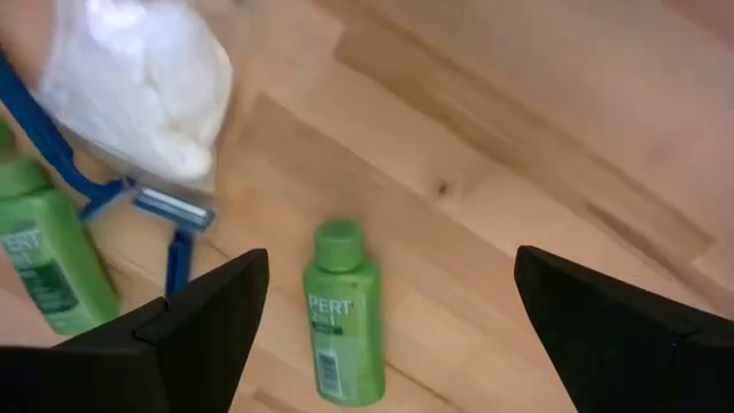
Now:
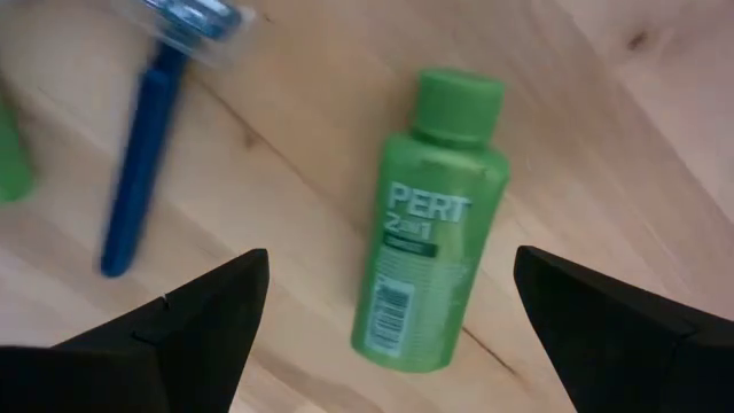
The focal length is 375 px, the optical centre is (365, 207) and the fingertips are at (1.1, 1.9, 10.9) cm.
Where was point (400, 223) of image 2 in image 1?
[318, 316]
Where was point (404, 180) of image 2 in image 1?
[314, 293]
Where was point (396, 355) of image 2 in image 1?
[339, 396]
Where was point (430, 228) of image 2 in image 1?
[334, 318]
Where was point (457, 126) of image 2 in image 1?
[335, 263]
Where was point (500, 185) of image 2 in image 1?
[374, 284]
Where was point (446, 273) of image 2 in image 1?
[351, 343]
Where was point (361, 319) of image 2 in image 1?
[317, 374]
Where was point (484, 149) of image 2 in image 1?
[358, 268]
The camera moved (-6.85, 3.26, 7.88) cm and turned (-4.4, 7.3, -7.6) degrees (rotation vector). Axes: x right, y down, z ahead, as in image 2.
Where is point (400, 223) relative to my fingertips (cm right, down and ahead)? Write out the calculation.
Match in image 1: (318, 316)
Lens distortion: small
With the camera's turn undone = (318, 316) rotated by (4.4, -7.3, 7.6) degrees = (258, 278)
Shift in x = 258 - 400 = -142 px
Pixels from centre = 258 - 365 = -107 px
Depth = (focal length × move right - pixels from centre × move ahead) / shift = (375 × (-6.85) - (-107) × 7.88) / (-142) = (-2568.75 - (-843.16)) / (-142) = -1725.59 / (-142) = 12.2 cm
Right of the camera = (x - centre x) × depth / focal length = (400 - 365) × 12.2 / 375 = 1.1 cm
Down from the camera = (y - centre y) × depth / focal length = (223 - 207) × 12.2 / 375 = 0.5 cm
From the fingertips = (right, down, depth) - fingertips = (1.1, 0.5, 12.2) - (1.1, 1.9, 10.9) = (0.0, -1.4, 1.3) cm
Between the fingers? no
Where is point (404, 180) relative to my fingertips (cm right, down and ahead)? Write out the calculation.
Match in image 1: (314, 293)
Lens distortion: small
With the camera's turn undone = (314, 293) rotated by (4.4, -7.3, 7.6) degrees = (256, 254)
Shift in x = 256 - 404 = -148 px
Pixels from centre = 256 - 365 = -109 px
Depth = (focal length × move right - pixels from centre × move ahead) / shift = (375 × (-6.85) - (-109) × 7.88) / (-148) = (-2568.75 - (-858.92)) / (-148) = -1709.83 / (-148) = 11.6 cm
Right of the camera = (x - centre x) × depth / focal length = (404 - 365) × 11.6 / 375 = 1.2 cm
Down from the camera = (y - centre y) × depth / focal length = (180 - 207) × 11.6 / 375 = -0.8 cm
From the fingertips = (right, down, depth) - fingertips = (1.2, -0.8, 11.6) - (1.1, 1.9, 10.9) = (0.1, -2.7, 0.7) cm
Between the fingers? no
